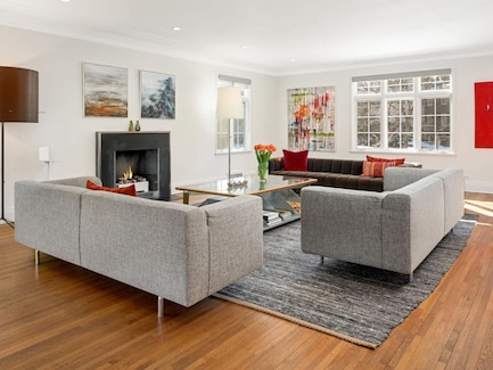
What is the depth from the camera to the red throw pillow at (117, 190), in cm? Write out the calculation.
Opposite edges: (85, 185), (136, 190)
Physical size across the view ≈ 37.6 cm
Size in the image = √((136 - 85)² + (190 - 185)²) = 51 px
Focal length ≈ 410 px
Distance = focal length × physical size / size in the image = 410 × 37.6 / 51 = 302.3 cm
